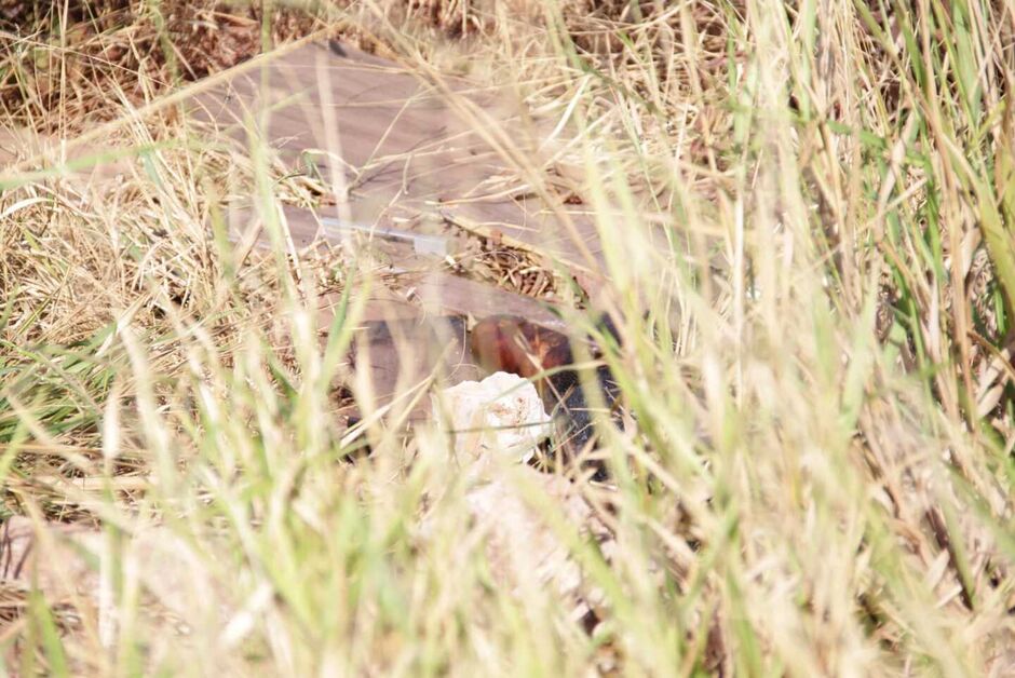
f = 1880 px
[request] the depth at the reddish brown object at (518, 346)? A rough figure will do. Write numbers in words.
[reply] one hundred sixty-six centimetres
